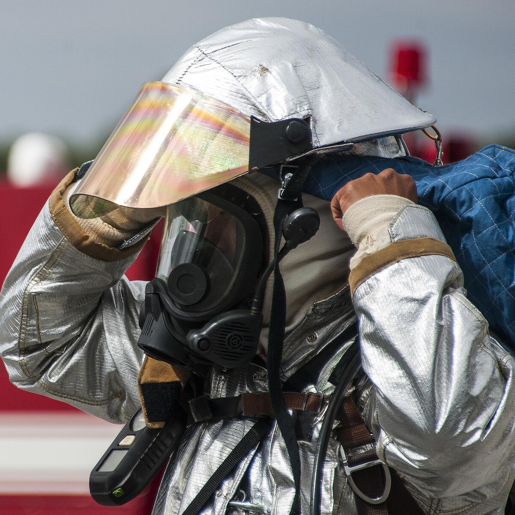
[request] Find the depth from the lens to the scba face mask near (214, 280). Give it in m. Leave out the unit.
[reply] 1.328
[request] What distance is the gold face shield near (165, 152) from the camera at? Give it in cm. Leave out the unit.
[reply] 130.1
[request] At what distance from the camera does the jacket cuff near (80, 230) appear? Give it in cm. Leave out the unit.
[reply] 141.7
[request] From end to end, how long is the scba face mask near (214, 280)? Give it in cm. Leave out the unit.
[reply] 19.8
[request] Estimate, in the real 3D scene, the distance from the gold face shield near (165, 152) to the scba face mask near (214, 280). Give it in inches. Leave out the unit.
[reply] 5.8
